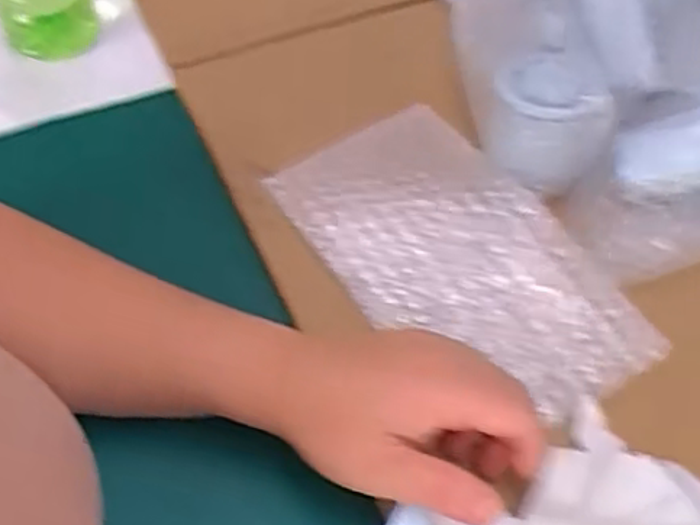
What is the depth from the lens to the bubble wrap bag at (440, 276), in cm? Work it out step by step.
Opposite edges: (322, 150), (568, 422)
Physical span across the line of sight ≈ 20.7 cm
Span in the image = sqrt((568 - 322)^2 + (422 - 150)^2) = 367 px
Focal length ≈ 870 px
Depth = focal length * physical span / span in the image = 870 * 20.7 / 367 = 49.1 cm
